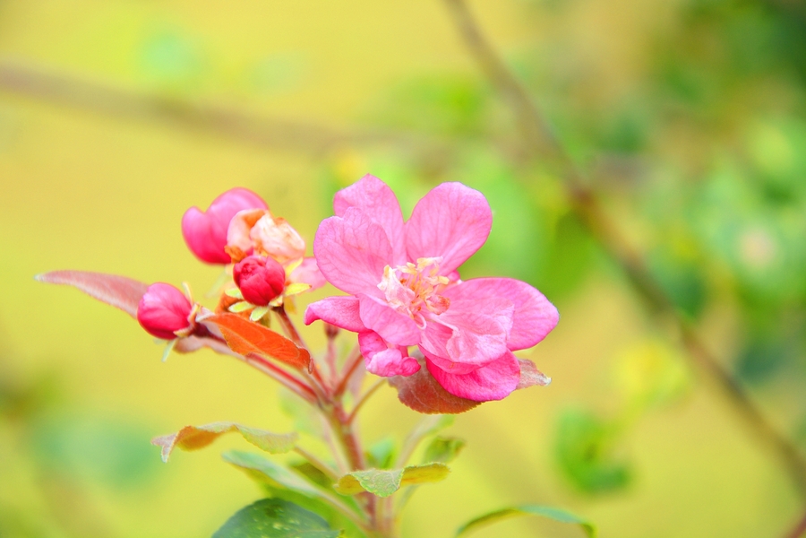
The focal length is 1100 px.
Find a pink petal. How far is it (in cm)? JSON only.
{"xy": [522, 299], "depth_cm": 19.0}
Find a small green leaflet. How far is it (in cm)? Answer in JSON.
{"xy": [390, 479], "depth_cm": 17.5}
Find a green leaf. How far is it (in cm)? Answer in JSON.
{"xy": [218, 431], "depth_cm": 18.1}
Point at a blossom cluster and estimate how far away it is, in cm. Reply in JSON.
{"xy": [373, 282], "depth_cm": 19.3}
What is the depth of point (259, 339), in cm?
17.9
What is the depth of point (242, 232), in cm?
19.6
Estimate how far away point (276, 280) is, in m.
0.187
